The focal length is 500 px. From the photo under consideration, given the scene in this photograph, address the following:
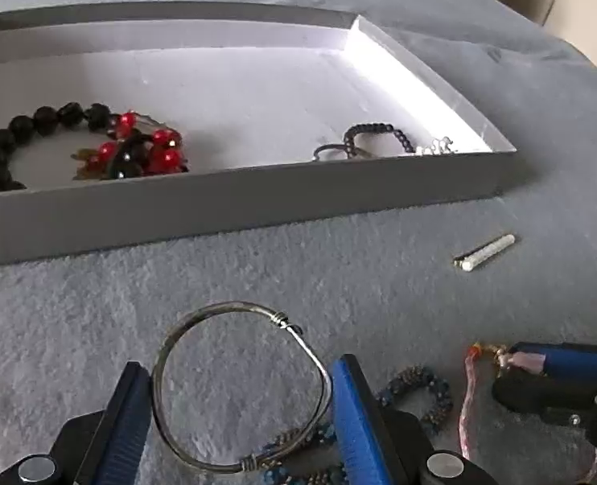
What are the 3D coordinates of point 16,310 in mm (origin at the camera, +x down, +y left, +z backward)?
(24, 99, -154)

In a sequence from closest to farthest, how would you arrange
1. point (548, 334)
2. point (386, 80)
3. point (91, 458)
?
point (91, 458)
point (548, 334)
point (386, 80)

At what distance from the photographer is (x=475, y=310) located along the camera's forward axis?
220 millimetres

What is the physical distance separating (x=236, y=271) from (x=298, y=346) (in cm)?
4.1

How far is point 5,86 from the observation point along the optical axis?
0.816ft

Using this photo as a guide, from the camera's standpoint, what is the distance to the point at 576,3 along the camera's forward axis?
126.3cm

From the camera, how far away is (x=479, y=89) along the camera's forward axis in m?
0.450

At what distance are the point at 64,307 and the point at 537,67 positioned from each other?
666 mm

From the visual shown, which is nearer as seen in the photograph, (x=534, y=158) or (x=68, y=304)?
(x=68, y=304)

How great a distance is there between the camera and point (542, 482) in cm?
15.8

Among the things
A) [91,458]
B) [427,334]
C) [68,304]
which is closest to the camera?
[91,458]

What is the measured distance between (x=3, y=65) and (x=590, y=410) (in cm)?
36.5

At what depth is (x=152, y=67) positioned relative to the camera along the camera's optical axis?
30.0 cm

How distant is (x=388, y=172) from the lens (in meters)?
0.229

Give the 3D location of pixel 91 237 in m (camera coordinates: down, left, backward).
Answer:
(-0.002, 0.078, -0.176)

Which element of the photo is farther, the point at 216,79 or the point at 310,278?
the point at 216,79

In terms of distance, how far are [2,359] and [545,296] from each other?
252 millimetres

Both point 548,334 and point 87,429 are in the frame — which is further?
point 548,334

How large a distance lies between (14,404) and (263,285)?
0.341ft

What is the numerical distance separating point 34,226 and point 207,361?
0.078 meters

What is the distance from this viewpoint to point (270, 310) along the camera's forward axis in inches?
7.15

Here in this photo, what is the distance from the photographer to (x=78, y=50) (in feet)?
0.958

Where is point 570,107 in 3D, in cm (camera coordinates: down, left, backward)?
(-16.0, -32.9, -51.4)
